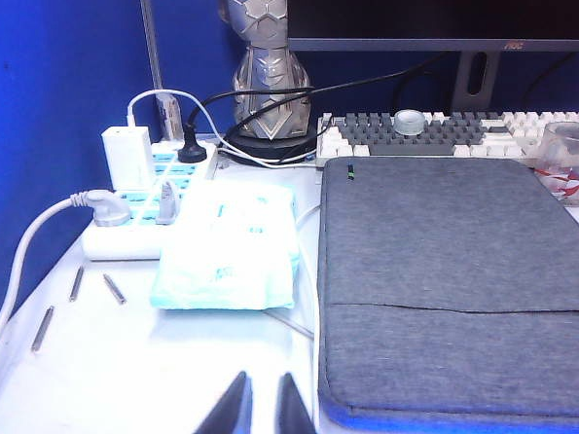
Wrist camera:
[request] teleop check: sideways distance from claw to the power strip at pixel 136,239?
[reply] Left 16.2cm.
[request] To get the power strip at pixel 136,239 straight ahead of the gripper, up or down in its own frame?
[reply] Down.
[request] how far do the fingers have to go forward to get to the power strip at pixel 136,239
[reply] About 29.7cm.
